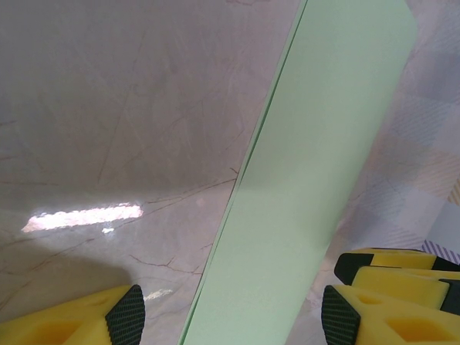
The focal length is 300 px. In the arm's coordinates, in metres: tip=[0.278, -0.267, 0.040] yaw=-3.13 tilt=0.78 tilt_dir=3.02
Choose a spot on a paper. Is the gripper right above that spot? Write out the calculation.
Paper: at (329, 100)
Spot straight below the gripper: (186, 262)
Offset right in the image ≈ 0.078 m
Offset up in the image ≈ 0.043 m
Image right, in the arm's axes = (cos(yaw), sin(yaw)) = (cos(-3.13), sin(-3.13)) = (-1.000, -0.012)
Image up, in the arm's axes = (-sin(yaw), cos(yaw)) = (0.012, -1.000)
Move = offset right × image right + offset up × image up = 0.078 × (-1.000, -0.012) + 0.043 × (0.012, -1.000) = (-0.077, -0.044) m
Goal = tip + move = (0.278, -0.267) + (-0.077, -0.044) = (0.201, -0.311) m
Distance to move = √((-0.077)² + (-0.044)²) = 0.089 m
Lined up (within 0.02 m)? 0.089 ≥ 0.02, so no
